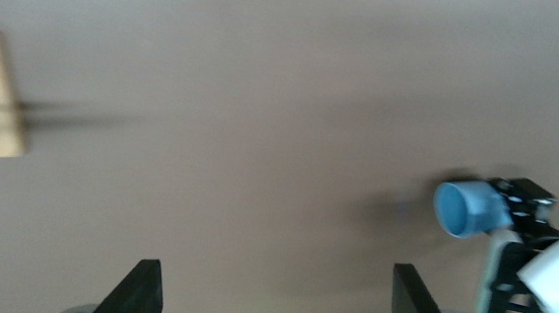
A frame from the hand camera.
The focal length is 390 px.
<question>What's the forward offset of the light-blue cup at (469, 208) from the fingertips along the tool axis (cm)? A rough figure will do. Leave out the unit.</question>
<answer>34</answer>
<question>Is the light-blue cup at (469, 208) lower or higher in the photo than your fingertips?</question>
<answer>higher</answer>
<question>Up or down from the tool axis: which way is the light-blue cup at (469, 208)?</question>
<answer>down</answer>
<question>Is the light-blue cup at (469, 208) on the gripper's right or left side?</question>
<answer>right</answer>
